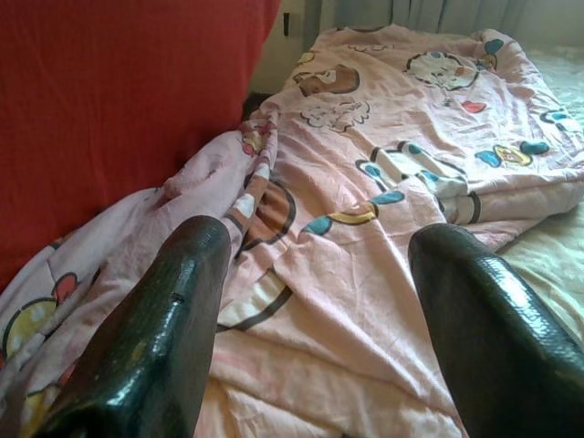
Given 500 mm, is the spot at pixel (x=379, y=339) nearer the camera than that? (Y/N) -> Y.
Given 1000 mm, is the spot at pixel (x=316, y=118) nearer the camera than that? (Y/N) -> Y.
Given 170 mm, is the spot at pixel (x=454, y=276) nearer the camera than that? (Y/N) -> Y.
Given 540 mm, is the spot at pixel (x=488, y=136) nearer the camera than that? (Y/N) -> N.
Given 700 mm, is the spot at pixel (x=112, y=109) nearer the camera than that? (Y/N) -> Y.
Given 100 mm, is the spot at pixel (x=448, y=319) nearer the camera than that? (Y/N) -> Y.
